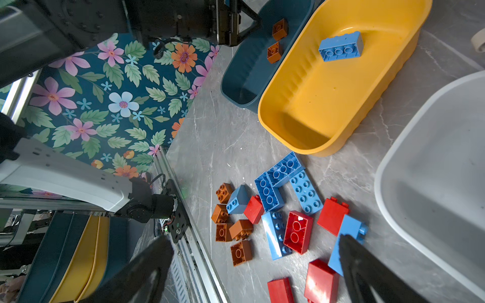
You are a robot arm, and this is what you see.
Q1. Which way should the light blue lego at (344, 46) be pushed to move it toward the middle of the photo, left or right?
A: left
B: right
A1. A

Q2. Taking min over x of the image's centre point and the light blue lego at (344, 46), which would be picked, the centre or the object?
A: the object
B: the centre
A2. B

